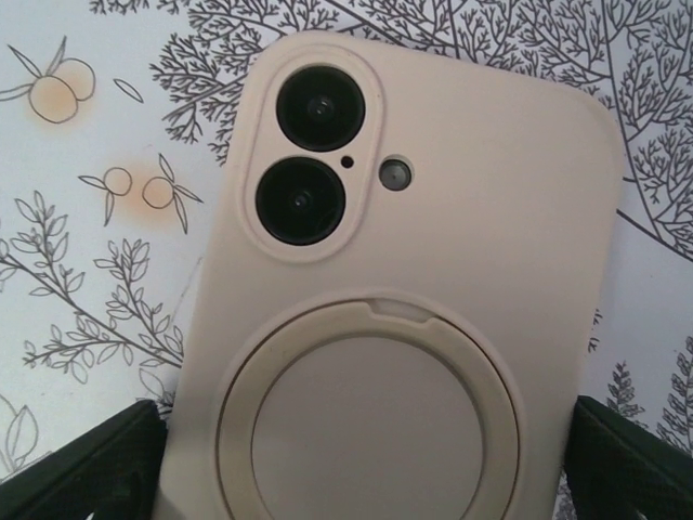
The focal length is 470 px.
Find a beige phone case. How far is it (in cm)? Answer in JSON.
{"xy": [387, 341], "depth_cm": 9.0}
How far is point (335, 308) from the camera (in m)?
0.091
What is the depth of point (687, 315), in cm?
10.0
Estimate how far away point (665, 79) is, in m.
0.101
